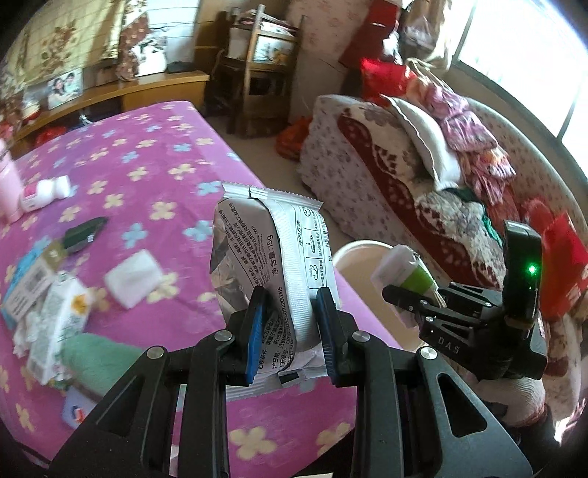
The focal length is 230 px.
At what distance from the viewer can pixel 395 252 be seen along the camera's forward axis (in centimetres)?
19.8

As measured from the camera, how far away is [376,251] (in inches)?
19.29

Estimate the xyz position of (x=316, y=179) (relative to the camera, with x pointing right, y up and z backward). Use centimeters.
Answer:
(12.1, 28.4, -103.7)

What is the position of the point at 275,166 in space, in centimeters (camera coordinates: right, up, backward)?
(-8.6, 42.3, -124.1)

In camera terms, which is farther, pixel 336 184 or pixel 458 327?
pixel 336 184

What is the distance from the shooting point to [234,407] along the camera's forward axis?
164 millimetres

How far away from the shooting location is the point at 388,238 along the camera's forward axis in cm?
77.5

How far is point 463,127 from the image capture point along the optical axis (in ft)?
2.03

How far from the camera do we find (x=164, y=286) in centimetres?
22.3

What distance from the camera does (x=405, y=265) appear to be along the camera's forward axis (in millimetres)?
190

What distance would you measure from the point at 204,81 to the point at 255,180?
1.22m

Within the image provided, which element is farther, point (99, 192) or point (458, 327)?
point (99, 192)

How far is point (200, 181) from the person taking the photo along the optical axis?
34.8cm

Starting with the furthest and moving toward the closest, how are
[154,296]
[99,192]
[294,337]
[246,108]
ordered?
1. [246,108]
2. [99,192]
3. [154,296]
4. [294,337]

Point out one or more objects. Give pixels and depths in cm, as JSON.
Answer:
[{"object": "silver wrapper", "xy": [272, 257], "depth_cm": 11.6}]

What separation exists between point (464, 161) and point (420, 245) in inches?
17.94

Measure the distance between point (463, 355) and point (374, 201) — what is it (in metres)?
0.72

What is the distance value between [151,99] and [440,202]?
60.12 inches
